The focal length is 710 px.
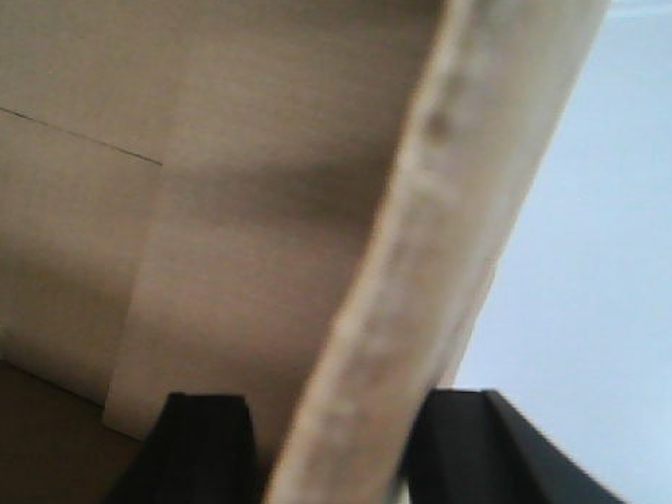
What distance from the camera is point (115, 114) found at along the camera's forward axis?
314 mm

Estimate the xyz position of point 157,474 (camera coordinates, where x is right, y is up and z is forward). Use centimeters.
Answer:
(-2.2, -2.7, 8.9)

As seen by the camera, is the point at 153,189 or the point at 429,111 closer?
the point at 429,111

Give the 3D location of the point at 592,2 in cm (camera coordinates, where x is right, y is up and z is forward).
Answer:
(4.2, 4.1, 11.9)

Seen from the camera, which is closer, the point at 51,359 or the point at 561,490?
the point at 561,490

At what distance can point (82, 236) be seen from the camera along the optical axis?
32.8 centimetres

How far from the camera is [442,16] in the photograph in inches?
9.41

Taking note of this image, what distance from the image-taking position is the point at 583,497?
0.255 ft

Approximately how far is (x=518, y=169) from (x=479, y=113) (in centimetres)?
3.7

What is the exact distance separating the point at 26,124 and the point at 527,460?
303mm

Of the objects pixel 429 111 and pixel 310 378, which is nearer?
pixel 429 111

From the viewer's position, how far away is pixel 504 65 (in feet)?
0.231

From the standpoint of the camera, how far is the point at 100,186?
321 millimetres

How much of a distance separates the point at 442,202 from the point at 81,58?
0.286 m

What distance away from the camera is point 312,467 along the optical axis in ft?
0.245

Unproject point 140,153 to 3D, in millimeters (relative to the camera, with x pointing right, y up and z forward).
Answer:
(-85, 43, 312)

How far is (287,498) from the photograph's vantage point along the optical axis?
75 millimetres

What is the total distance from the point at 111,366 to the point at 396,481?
0.253 m

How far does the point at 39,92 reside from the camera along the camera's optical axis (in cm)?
32.3

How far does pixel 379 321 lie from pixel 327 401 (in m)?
0.011

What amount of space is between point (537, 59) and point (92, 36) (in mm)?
273
